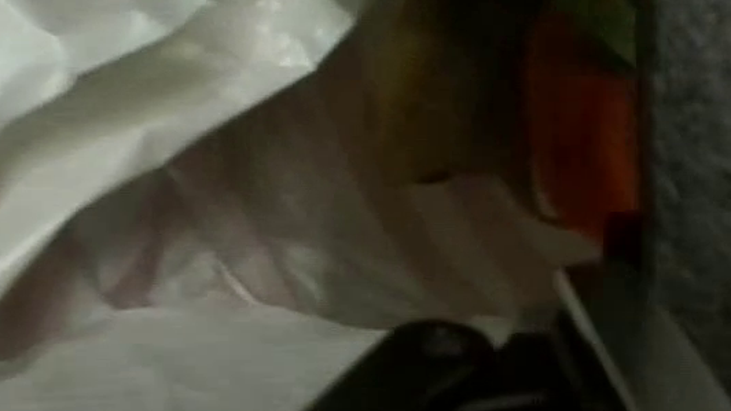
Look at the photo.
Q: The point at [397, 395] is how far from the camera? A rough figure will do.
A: 4 inches
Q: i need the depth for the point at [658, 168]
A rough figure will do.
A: 4 inches
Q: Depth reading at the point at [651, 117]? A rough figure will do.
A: 4 inches
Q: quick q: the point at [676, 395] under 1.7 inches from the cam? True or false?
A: false
